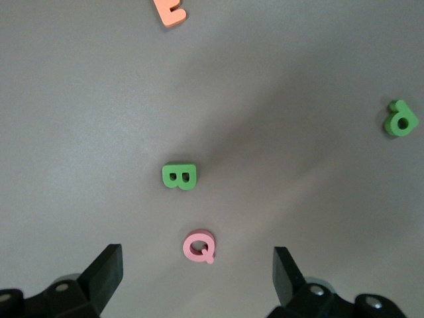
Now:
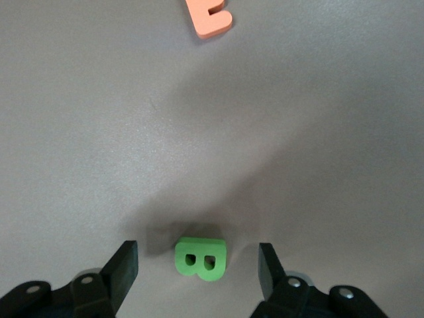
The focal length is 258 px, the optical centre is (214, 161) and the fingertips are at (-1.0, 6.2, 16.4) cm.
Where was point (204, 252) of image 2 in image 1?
[181, 170]
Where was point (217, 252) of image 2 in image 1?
[190, 170]
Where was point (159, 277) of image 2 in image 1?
[153, 191]
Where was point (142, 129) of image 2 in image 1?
[132, 92]
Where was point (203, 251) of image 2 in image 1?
[180, 170]
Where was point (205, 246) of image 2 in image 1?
[182, 166]
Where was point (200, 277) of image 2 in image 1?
[180, 188]
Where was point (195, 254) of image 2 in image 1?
[175, 173]
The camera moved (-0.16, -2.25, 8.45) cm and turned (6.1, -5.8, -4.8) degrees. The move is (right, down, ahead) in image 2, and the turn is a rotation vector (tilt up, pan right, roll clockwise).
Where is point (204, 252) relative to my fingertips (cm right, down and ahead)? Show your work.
Same point in image 1: (181, 170)
Lens distortion: small
With the camera's turn undone = (181, 170) rotated by (-6.1, 5.8, 4.8) degrees = (205, 196)
Parallax in y = 196 - 252 = -56 px
Pixels from centre = 196 - 161 = 35 px
Depth = (focal length * move down - pixels from centre * move ahead) / parallax = (258 * (-2.25) - 35 * 8.45) / (-56) = (-580.5 - 295.75) / (-56) = -876.25 / (-56) = 15.6 cm
Right of the camera = (x - centre x) * depth / focal length = (204 - 214) * 15.6 / 258 = -0.6 cm
Down from the camera = (y - centre y) * depth / focal length = (252 - 161) * 15.6 / 258 = 5.5 cm
From the fingertips = (right, down, depth) - fingertips = (-0.6, 5.5, 15.6) - (-1.0, 6.2, 16.4) = (0.4, -0.7, -0.8) cm
Is that point where the fingertips would close? yes
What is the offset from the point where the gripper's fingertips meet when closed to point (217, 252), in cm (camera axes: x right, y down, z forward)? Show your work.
Same point in image 1: (190, 170)
Lens distortion: small
With the camera's turn undone = (190, 170) rotated by (-6.1, 5.8, 4.8) degrees = (214, 197)
Parallax in y = 197 - 252 = -55 px
Pixels from centre = 197 - 161 = 36 px
Depth = (focal length * move down - pixels from centre * move ahead) / parallax = (258 * (-2.25) - 36 * 8.45) / (-55) = (-580.5 - 304.2) / (-55) = -884.7 / (-55) = 16.1 cm
Right of the camera = (x - centre x) * depth / focal length = (217 - 214) * 16.1 / 258 = 0.2 cm
Down from the camera = (y - centre y) * depth / focal length = (252 - 161) * 16.1 / 258 = 5.7 cm
From the fingertips = (right, down, depth) - fingertips = (0.2, 5.7, 16.1) - (-1.0, 6.2, 16.4) = (1.2, -0.5, -0.3) cm
Is that point where the fingertips would close? yes
